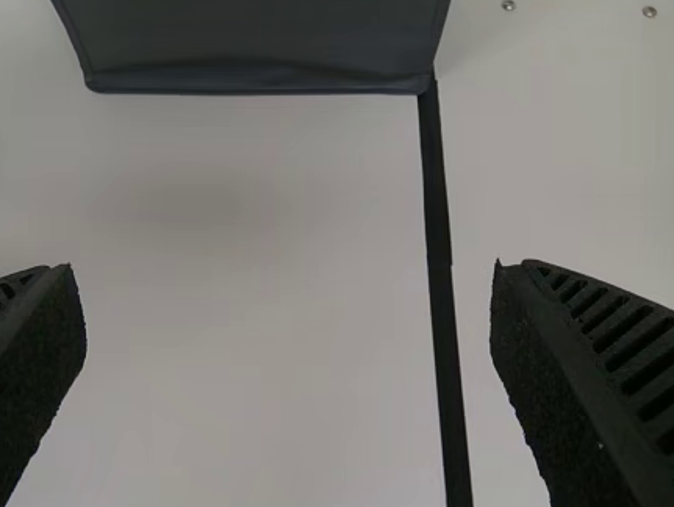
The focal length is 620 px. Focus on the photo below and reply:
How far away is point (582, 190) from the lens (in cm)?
50.8

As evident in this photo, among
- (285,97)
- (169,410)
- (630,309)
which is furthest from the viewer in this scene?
(285,97)

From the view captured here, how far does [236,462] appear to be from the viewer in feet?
1.34

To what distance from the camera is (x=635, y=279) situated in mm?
479

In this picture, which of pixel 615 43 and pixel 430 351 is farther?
pixel 615 43

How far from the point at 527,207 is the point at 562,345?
0.43 m

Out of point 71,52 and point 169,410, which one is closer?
point 169,410

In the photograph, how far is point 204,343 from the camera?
439 mm

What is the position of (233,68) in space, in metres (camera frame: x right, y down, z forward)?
(-0.085, -0.153, 0.502)

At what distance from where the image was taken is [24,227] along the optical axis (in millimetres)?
467

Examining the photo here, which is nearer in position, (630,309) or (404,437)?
(630,309)

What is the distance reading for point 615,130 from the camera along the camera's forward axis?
1.752 feet

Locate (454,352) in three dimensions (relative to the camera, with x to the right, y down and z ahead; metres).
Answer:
(0.085, 0.072, 0.447)

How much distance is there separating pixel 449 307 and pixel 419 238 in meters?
0.06

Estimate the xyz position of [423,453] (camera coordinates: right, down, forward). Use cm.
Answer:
(5.8, 13.5, 41.8)

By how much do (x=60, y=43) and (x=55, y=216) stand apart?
0.577ft

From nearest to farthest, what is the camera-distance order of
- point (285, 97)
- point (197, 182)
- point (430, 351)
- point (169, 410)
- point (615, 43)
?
point (169, 410) < point (430, 351) < point (197, 182) < point (285, 97) < point (615, 43)

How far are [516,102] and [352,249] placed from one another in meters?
0.21

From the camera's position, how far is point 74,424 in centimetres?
41.2

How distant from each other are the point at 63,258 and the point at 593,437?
0.45m

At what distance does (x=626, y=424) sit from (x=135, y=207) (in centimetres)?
45.2

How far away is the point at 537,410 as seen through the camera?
0.09 metres

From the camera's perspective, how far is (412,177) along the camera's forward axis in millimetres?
504
